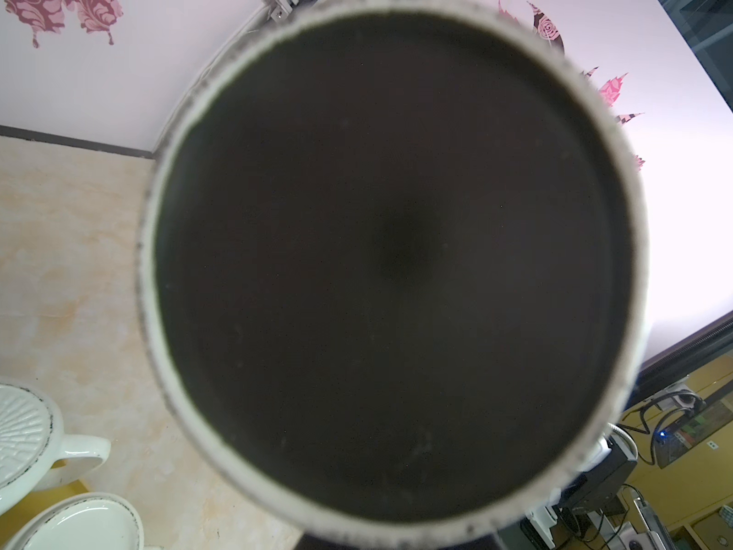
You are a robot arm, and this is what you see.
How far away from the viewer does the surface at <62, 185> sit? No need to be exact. Roughly 496 mm
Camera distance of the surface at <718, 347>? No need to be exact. Roughly 556 mm
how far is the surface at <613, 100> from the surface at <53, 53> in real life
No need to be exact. Roughly 940 mm
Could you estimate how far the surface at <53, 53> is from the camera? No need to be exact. Roughly 482 mm
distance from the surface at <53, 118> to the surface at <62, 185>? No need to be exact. Roughly 138 mm
